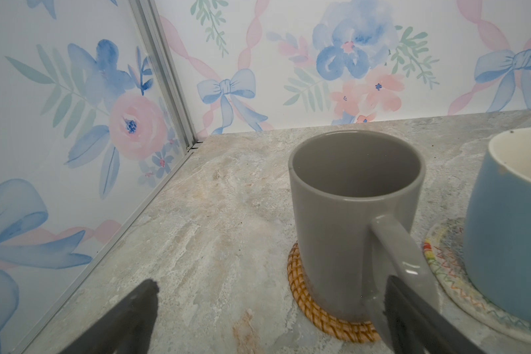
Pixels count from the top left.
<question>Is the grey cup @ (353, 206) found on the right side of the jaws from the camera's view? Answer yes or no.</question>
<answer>yes</answer>
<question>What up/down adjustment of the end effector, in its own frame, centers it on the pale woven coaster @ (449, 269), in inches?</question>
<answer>2.9 inches down</answer>
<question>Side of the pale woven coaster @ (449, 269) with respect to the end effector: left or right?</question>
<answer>right</answer>
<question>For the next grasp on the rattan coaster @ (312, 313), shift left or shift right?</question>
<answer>right</answer>
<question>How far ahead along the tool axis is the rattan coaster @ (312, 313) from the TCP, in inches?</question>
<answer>1.9 inches</answer>
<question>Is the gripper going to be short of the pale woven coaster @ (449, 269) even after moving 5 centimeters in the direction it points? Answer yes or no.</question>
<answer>yes</answer>
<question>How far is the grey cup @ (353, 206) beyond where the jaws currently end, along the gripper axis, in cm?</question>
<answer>2.9 centimeters</answer>
